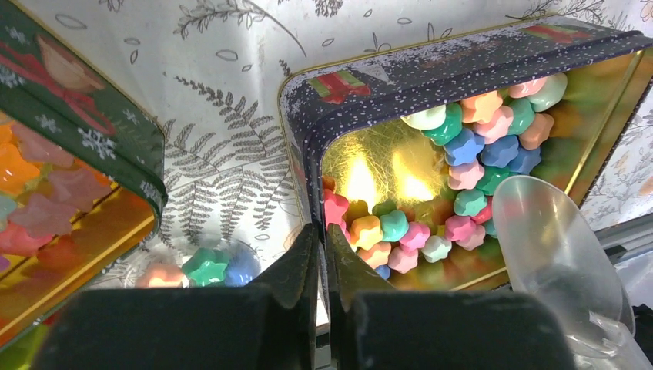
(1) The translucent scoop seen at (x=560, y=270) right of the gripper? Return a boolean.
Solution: true
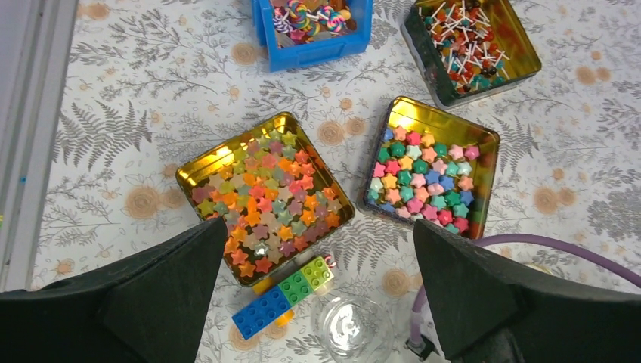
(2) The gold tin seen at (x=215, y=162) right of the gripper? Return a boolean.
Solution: false
